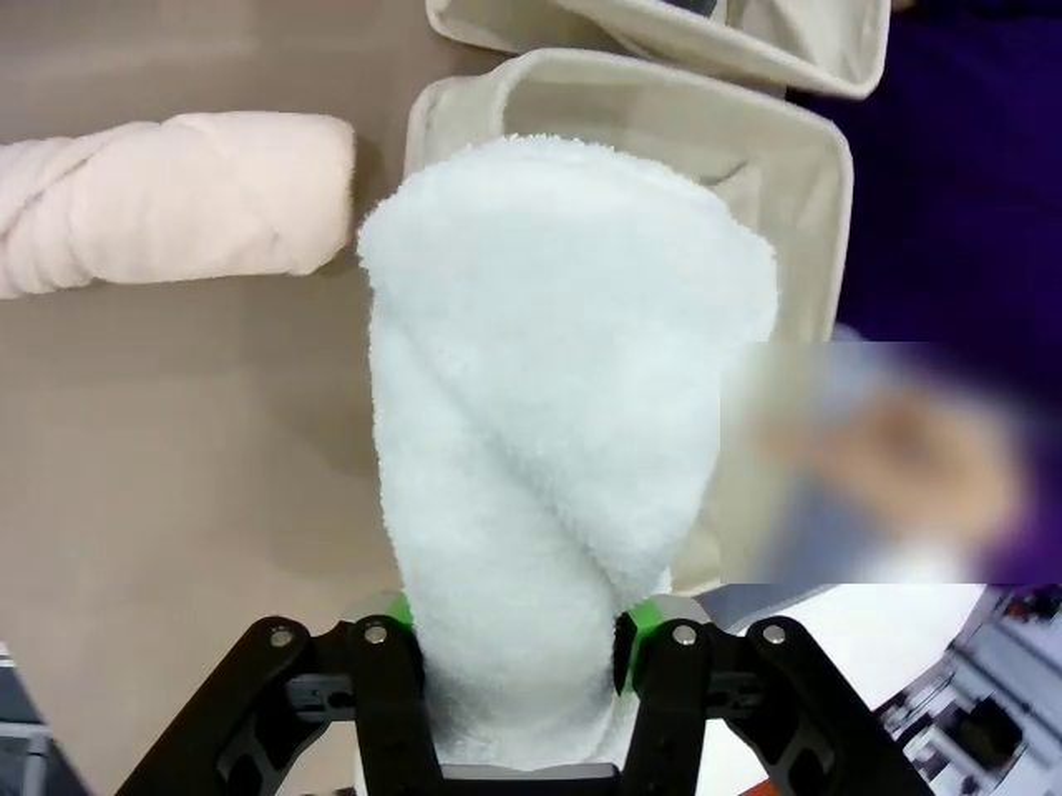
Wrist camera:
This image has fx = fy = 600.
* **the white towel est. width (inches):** 2.3
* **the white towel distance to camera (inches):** 3.6
